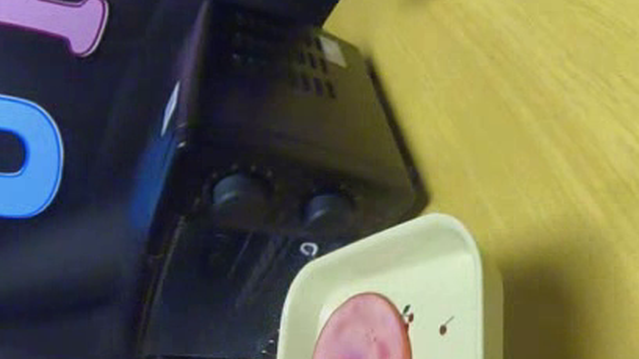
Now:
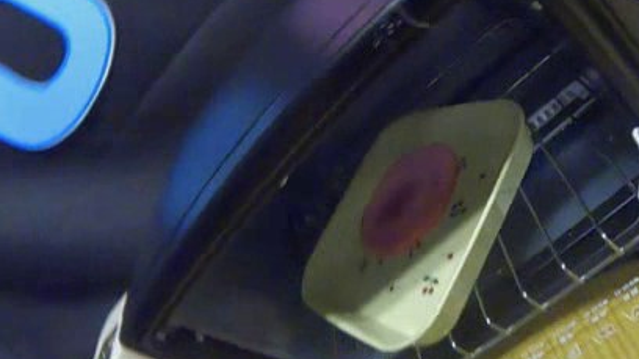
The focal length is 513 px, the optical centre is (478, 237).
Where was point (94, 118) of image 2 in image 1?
[66, 183]
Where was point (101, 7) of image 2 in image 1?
[35, 107]
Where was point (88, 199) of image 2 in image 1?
[85, 239]
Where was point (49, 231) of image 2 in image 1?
[65, 268]
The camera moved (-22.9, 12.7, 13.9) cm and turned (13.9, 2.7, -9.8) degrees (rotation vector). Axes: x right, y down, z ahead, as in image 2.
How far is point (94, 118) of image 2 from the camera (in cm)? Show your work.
In image 1: (66, 183)
Lens distortion: too large to triangulate
Depth ≈ 58.3 cm
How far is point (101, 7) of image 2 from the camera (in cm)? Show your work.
In image 1: (35, 107)
Lens distortion: too large to triangulate
Depth ≈ 49.1 cm
